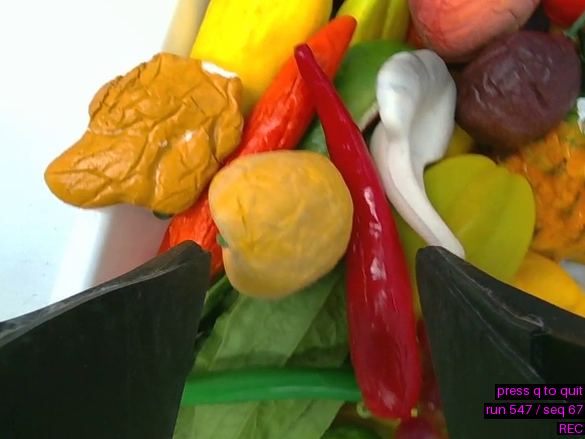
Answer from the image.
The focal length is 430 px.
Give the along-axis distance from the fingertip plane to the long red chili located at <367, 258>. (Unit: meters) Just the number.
0.019
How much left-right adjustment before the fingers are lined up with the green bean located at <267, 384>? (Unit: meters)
left: 0.020
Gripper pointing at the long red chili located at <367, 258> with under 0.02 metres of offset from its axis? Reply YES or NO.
NO.
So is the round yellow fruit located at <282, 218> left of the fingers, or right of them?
left
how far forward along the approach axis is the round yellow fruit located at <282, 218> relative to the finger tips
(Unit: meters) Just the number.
0.012
